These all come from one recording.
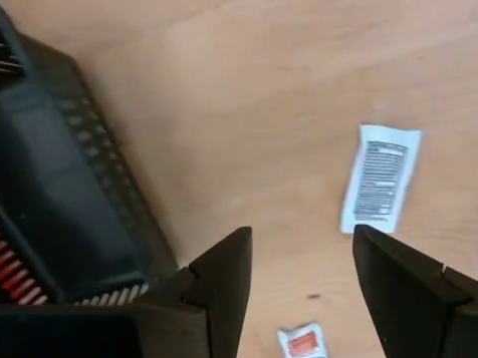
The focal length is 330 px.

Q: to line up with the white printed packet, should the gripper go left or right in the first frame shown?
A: right
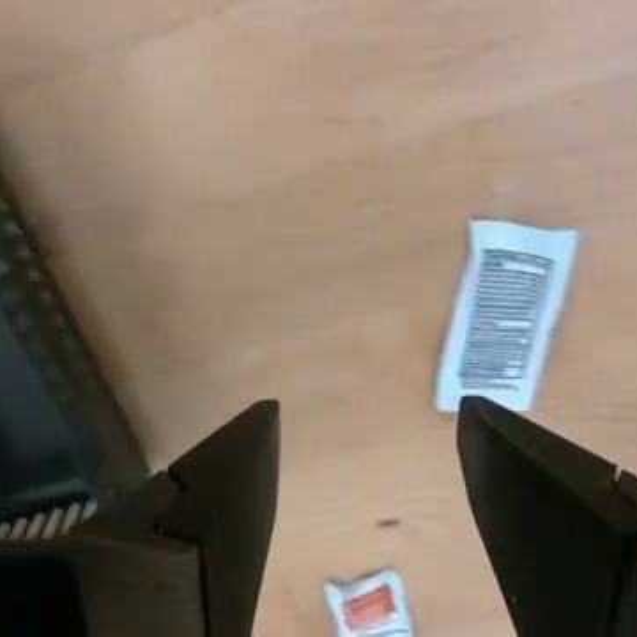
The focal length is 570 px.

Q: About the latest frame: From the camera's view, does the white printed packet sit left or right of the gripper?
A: right
